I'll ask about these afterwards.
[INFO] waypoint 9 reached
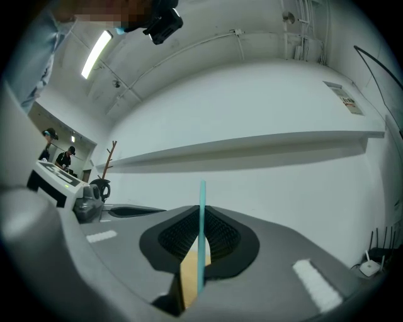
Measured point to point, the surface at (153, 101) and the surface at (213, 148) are 1.566 m apart.
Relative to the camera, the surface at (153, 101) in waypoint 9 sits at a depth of 1.453 m.
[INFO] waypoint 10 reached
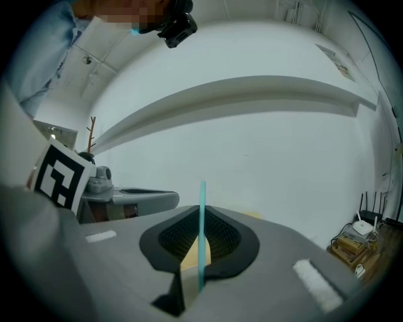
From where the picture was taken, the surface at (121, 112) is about 0.707 m away.
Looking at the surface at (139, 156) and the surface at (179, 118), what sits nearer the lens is the surface at (179, 118).
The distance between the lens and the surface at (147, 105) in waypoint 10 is 0.573 m.
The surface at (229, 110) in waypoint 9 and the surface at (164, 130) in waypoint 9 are 0.616 m apart.
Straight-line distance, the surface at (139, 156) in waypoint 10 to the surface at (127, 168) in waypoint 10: 0.229 m.
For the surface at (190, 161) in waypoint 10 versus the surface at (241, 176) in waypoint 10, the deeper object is the surface at (190, 161) in waypoint 10.
